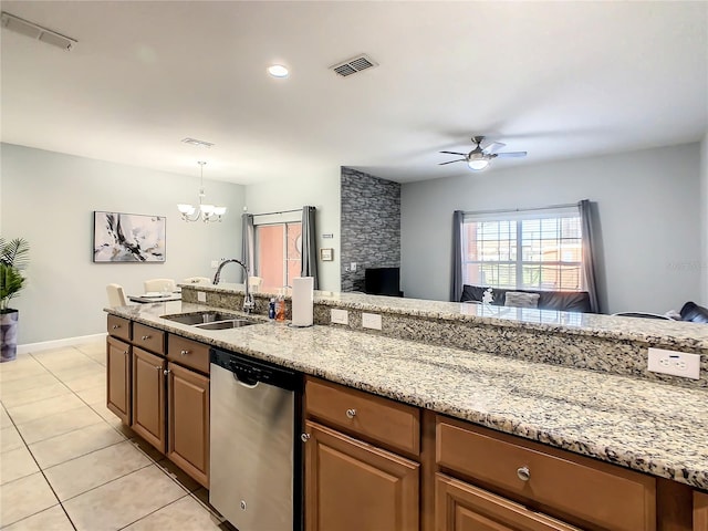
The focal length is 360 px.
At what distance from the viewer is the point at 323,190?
5.96 m

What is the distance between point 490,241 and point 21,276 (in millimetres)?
6776

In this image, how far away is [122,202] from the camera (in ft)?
18.5

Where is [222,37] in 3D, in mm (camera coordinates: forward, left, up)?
(2309, 836, 1457)

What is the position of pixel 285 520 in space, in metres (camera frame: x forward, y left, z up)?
(1.48, 0.28, -1.04)

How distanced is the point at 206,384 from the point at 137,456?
1126mm

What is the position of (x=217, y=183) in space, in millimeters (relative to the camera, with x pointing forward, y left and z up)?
(6879, 2597, 1567)

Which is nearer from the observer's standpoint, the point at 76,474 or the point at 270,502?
the point at 270,502

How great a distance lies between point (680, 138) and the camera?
429 centimetres

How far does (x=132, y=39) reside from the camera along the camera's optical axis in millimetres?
2340

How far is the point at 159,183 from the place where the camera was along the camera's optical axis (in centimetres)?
605

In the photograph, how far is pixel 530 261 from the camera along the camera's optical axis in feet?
18.6

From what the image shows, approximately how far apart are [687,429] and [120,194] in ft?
21.9

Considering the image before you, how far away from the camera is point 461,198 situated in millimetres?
6293

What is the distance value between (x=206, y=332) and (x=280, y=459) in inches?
32.2

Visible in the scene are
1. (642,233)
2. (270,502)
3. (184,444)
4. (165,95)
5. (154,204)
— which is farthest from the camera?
(154,204)

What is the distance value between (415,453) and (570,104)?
3.46 metres

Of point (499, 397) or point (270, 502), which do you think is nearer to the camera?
point (499, 397)

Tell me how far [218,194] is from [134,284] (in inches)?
87.1

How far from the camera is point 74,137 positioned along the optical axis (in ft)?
14.2

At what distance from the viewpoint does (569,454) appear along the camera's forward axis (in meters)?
0.88

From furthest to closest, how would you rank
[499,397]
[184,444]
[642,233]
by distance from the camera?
[642,233]
[184,444]
[499,397]
